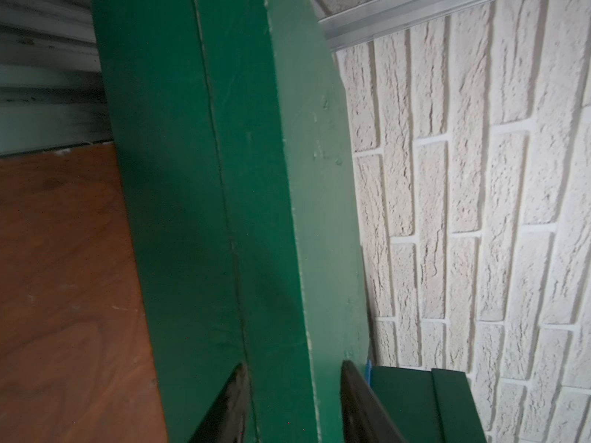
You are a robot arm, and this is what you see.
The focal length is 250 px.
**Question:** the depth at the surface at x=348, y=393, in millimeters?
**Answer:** Roughly 80 millimeters.

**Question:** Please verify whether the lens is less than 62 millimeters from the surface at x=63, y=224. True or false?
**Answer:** false

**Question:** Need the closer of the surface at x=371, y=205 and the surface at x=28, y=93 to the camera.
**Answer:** the surface at x=28, y=93

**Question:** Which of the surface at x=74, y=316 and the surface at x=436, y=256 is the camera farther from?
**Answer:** The surface at x=436, y=256 lies farther out.

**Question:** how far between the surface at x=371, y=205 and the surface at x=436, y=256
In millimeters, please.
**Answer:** It comes to 139 millimeters.

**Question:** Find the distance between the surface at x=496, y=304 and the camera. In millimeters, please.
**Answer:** It's about 424 millimeters away.

